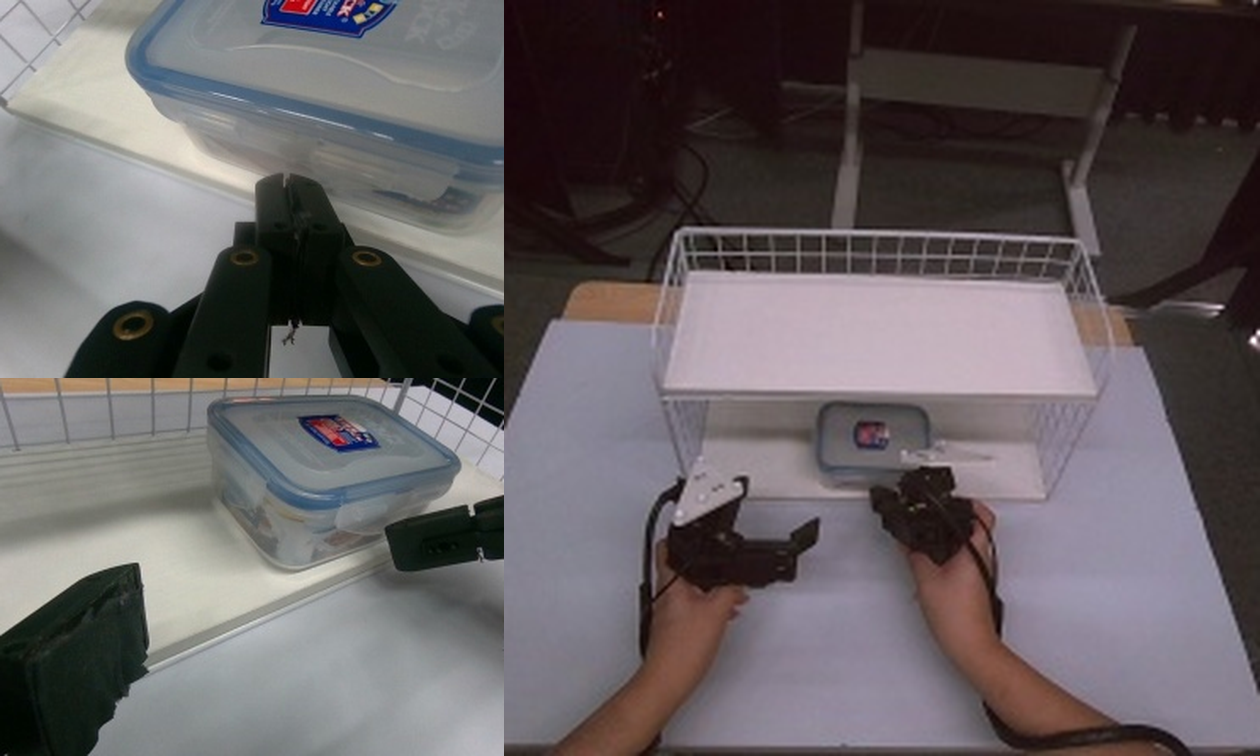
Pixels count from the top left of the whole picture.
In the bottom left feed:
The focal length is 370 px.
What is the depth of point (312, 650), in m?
0.175
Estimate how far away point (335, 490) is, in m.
0.159
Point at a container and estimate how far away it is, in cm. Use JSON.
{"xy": [331, 456], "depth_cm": 17.8}
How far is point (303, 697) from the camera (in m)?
0.157
